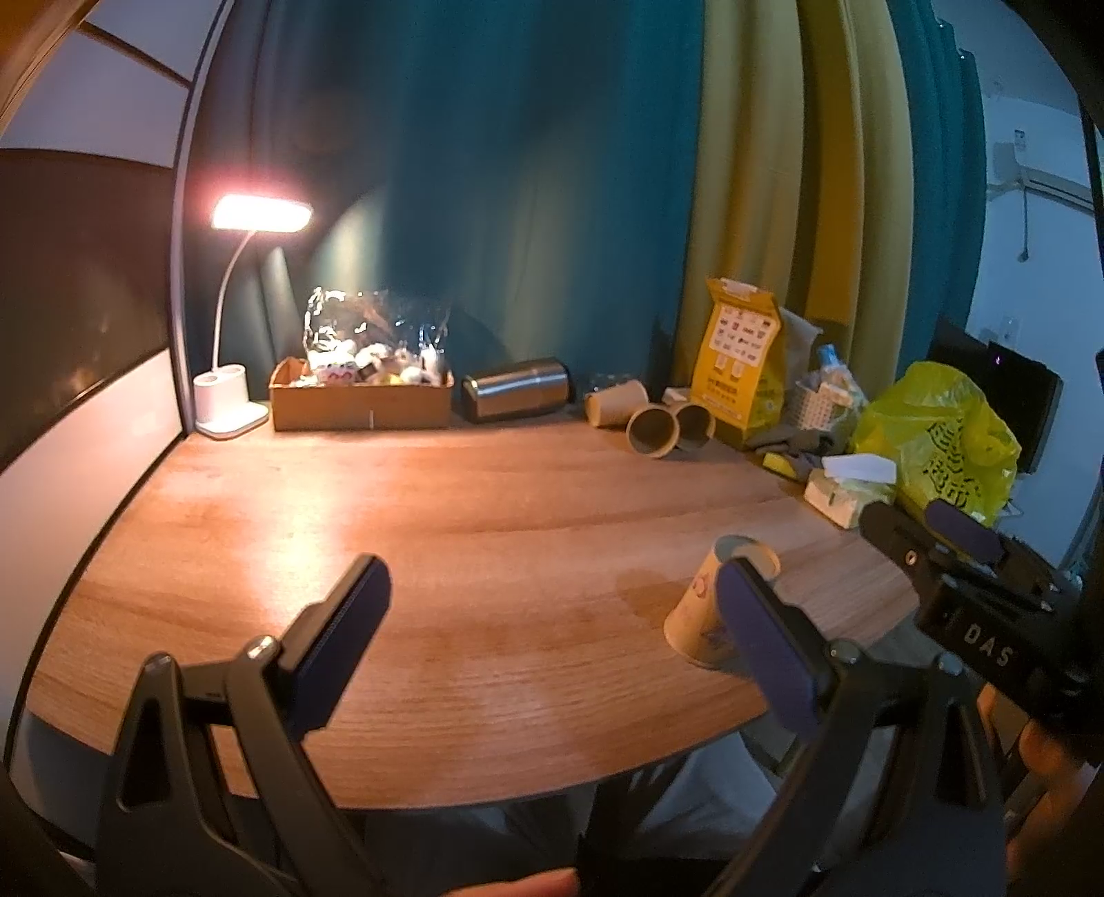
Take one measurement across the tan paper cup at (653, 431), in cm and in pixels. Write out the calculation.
Real size ≈ 7.6 cm
Opposite edges: (626, 431), (678, 431)
Size in the image = 678 − 626 = 52 px
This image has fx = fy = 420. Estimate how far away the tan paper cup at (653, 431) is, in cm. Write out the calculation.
Distance = focal length × real size ÷ size in the image = 420 × 7.6 ÷ 52 = 61.4 cm
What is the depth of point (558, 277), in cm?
65.1
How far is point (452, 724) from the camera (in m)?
0.208
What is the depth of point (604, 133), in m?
0.543
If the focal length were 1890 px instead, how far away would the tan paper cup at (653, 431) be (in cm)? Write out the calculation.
Distance = focal length × real size ÷ size in the image = 1890 × 7.6 ÷ 52 = 276.2 cm
